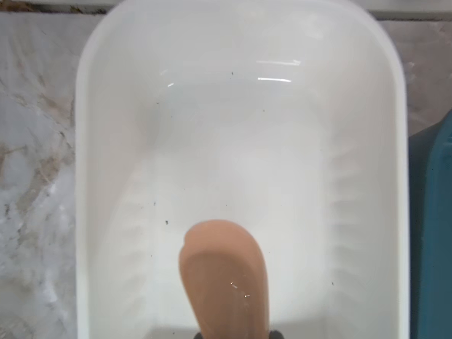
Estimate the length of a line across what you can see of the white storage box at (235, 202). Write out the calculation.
Physical span ~ 15.9 cm
Edges: (77, 204), (407, 201)
Apparent span = sqrt((407 - 77)**2 + (204 - 201)**2) = 330 px
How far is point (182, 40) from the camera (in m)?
0.151
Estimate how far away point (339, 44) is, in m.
0.142
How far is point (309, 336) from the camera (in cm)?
18.7
